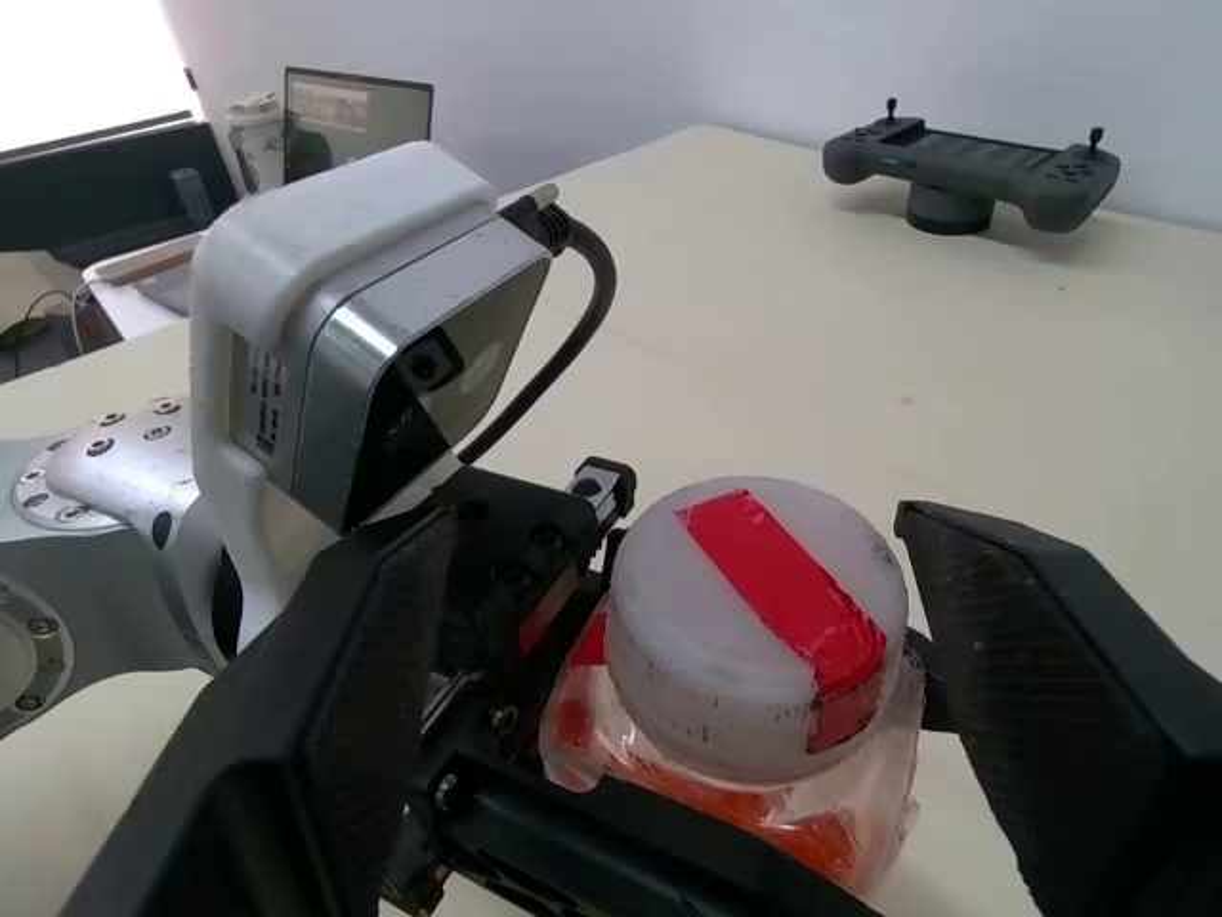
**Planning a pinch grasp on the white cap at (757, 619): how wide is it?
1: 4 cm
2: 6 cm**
1

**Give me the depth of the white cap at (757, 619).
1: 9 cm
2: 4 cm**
1

